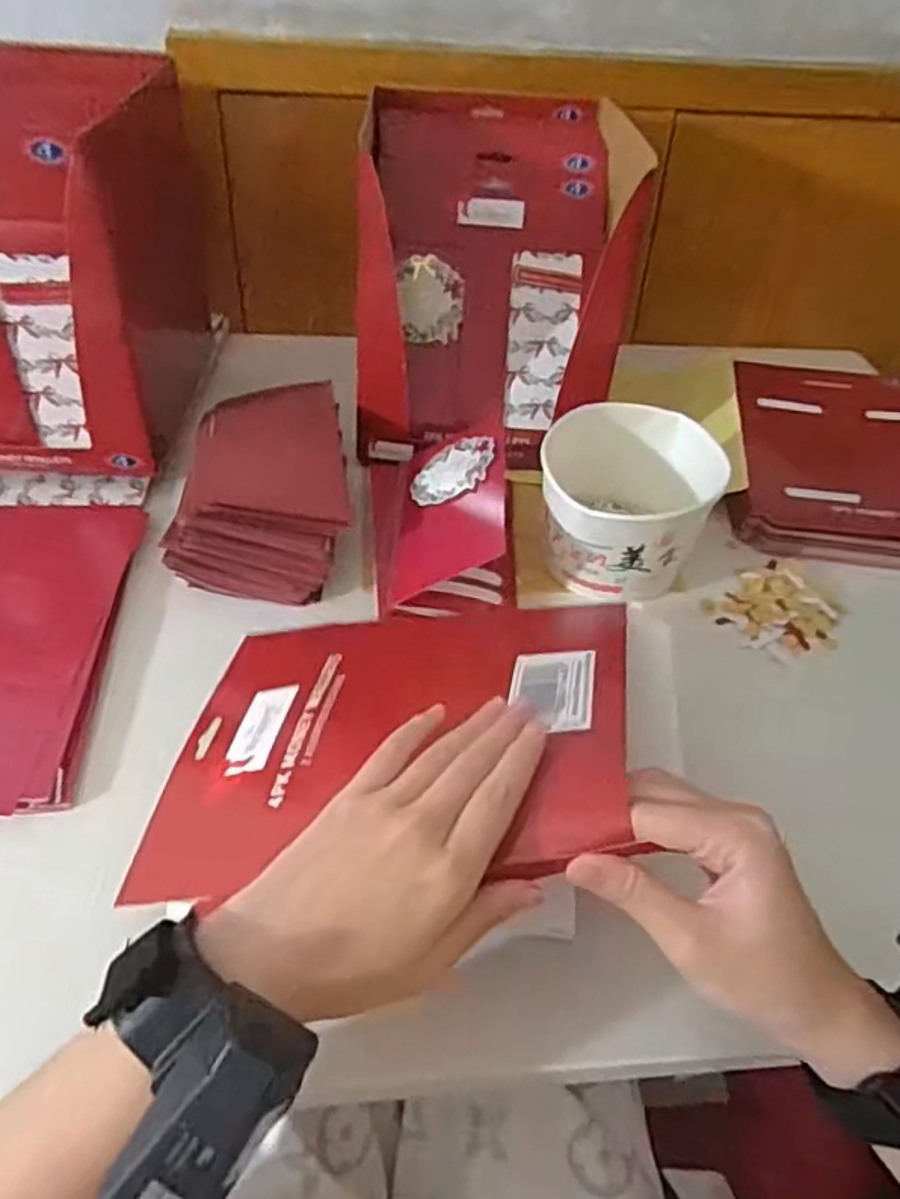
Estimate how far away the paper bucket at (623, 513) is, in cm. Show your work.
Edge pixels: (635, 404), (635, 600)
Real span ≈ 14.1 cm
Apparent span = 600 - 404 = 196 px
Focal length ≈ 840 px
Depth = focal length × real span / apparent span = 840 × 14.1 / 196 = 60.4 cm
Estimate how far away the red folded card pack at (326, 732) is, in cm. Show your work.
Edge pixels: (117, 892), (640, 847)
Real span ≈ 26.4 cm
Apparent span = √((640 - 117)² + (892 - 847)²) = 525 px
Depth = focal length × real span / apparent span = 840 × 26.4 / 525 = 42.2 cm
